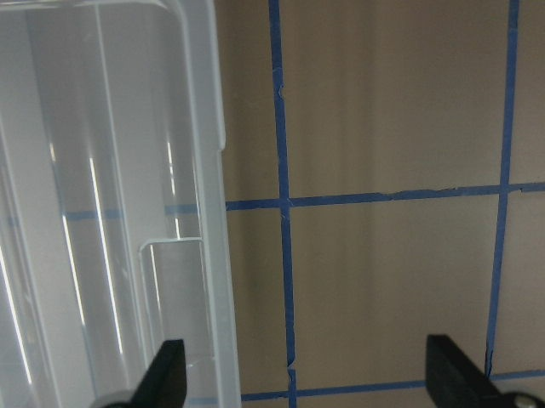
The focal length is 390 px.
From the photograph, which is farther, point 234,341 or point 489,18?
point 489,18

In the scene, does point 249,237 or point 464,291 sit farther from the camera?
point 464,291

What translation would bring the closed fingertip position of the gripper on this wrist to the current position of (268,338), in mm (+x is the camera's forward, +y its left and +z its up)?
(301, 21, -101)

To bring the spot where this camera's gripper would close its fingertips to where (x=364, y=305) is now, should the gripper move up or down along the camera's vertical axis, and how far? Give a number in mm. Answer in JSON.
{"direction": "down", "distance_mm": 61}

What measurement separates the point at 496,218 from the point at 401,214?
0.11 meters

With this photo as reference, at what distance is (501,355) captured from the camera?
481 mm

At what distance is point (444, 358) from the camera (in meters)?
0.13

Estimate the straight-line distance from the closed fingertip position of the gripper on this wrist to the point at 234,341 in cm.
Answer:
8.8

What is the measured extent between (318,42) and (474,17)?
0.16 metres

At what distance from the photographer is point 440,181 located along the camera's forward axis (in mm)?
423

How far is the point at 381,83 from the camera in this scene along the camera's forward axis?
15.59 inches

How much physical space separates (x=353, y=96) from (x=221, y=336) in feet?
0.89

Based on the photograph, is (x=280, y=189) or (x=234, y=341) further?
(x=280, y=189)

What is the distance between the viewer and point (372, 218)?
1.410 feet

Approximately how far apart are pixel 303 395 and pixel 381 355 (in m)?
0.11

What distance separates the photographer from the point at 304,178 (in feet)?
1.36

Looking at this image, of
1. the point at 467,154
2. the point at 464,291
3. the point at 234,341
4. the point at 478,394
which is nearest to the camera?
the point at 478,394

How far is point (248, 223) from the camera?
42.5 cm

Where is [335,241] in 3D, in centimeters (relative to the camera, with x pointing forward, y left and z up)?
(43.5, -6.3, -4.5)

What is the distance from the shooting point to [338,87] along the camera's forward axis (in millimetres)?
395

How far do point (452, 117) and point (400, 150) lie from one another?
0.06 m

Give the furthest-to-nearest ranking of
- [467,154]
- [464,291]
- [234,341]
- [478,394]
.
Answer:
1. [464,291]
2. [467,154]
3. [234,341]
4. [478,394]

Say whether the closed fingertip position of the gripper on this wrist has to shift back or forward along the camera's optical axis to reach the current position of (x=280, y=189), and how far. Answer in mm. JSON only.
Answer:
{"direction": "forward", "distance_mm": 258}

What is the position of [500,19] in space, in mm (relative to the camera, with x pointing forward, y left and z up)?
(386, -220, 179)

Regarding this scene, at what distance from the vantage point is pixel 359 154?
1.353ft

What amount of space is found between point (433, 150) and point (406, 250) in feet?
0.37

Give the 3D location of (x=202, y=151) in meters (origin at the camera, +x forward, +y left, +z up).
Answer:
(0.211, 0.040, 0.027)
